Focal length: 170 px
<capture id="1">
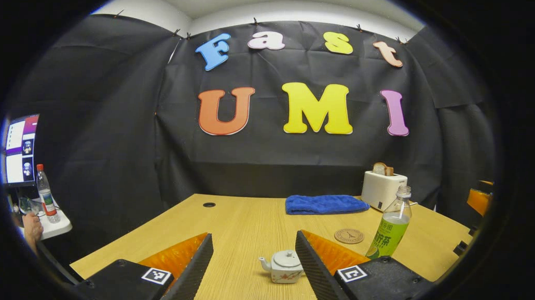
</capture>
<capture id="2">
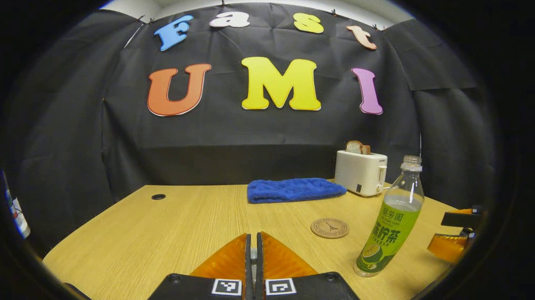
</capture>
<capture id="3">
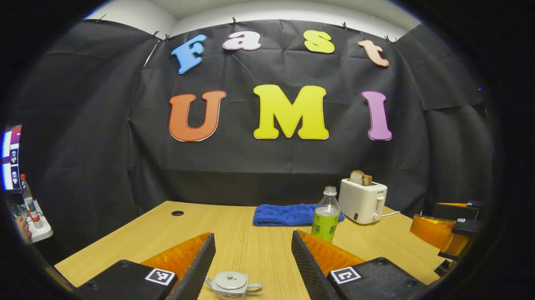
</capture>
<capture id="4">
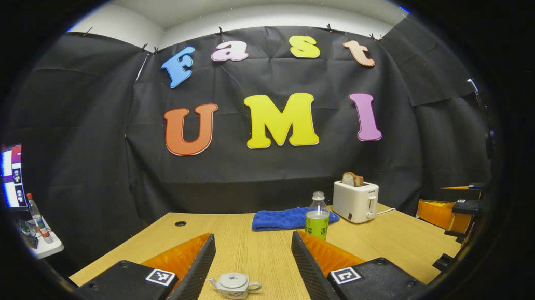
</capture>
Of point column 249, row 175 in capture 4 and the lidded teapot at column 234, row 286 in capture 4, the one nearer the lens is the lidded teapot at column 234, row 286 in capture 4.
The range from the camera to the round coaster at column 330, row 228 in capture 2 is 29.8 centimeters.
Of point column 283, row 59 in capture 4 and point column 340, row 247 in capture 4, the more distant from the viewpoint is point column 283, row 59 in capture 4.
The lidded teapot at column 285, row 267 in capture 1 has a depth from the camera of 19.4 centimeters.
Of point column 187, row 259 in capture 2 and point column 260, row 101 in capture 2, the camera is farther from point column 260, row 101 in capture 2.
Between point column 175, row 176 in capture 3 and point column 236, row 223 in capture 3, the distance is 40.0 centimeters.
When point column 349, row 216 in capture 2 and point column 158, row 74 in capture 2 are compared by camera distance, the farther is point column 158, row 74 in capture 2.
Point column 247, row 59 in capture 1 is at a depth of 80.8 centimeters.
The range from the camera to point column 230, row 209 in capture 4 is 71.0 centimeters.
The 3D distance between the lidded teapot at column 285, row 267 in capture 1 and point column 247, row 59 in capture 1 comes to 101.2 centimeters.
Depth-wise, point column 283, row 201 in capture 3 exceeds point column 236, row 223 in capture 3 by 17.0 centimeters.
